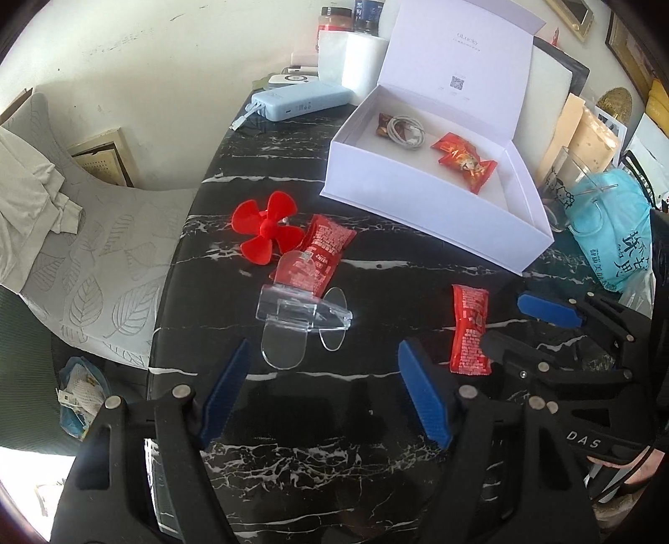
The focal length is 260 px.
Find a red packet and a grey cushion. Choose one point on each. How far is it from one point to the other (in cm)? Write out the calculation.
Red packet: at (319, 257), depth ≈ 18.7 cm
Grey cushion: at (105, 268), depth ≈ 44.5 cm
Difference in the image plane ≈ 52.1 cm
Depth difference = 44.5 − 18.7 = 25.8 cm
Distance = √(difference in the image plane² + depth difference²) = √(52.1² + 25.8²) = 58.1 cm
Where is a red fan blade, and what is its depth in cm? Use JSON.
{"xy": [267, 232], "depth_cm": 17.7}
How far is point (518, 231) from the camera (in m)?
0.177
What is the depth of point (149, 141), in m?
0.540
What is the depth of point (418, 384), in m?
0.088
